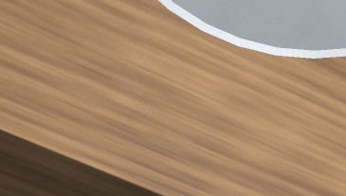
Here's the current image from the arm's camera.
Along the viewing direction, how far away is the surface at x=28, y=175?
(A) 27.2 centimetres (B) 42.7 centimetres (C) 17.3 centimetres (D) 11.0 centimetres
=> A
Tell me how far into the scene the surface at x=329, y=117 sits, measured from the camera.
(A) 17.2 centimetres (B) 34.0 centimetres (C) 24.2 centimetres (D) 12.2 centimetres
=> C
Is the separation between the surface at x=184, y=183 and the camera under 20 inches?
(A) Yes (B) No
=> A
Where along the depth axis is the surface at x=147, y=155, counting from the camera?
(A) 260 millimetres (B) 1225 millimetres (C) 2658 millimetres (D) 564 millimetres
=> A
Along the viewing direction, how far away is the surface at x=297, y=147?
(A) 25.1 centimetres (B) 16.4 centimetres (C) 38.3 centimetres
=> A
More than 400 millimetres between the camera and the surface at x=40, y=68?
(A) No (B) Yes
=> A
